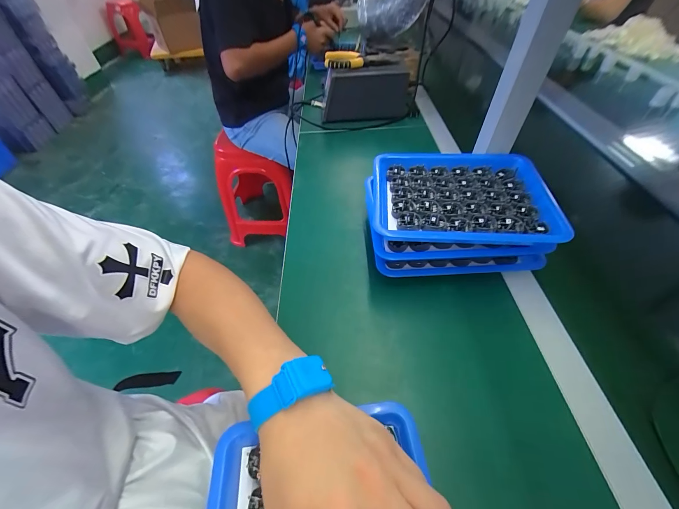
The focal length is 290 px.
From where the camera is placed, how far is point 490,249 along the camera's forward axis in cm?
33.8

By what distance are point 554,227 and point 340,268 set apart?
0.258 meters

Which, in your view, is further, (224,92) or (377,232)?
(224,92)

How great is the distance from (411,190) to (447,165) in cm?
7.9

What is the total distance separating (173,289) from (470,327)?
1.104 feet

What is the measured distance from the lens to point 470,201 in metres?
0.371

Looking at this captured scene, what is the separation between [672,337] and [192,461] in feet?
4.101

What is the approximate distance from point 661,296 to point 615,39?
1000 millimetres

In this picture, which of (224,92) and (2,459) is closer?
(2,459)

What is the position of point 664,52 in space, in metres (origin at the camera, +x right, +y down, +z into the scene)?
(1.113, -0.693, 0.996)

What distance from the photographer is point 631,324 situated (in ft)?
2.934

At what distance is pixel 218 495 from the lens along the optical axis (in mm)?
232

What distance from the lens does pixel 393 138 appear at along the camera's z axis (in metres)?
0.705

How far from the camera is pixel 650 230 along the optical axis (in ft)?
4.413

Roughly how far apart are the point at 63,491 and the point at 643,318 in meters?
1.311

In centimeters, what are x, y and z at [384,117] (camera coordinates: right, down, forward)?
(10.9, -33.1, 70.4)

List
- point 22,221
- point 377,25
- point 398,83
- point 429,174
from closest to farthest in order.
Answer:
point 22,221
point 429,174
point 398,83
point 377,25

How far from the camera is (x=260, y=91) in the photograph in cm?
103.6

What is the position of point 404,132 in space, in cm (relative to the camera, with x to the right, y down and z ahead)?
(15.7, -29.4, 70.2)

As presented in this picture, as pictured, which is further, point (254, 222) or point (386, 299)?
point (254, 222)

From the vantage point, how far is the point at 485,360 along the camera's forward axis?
320 mm

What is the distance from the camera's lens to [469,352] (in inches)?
12.87

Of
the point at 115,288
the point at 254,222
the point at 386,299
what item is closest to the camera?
the point at 115,288
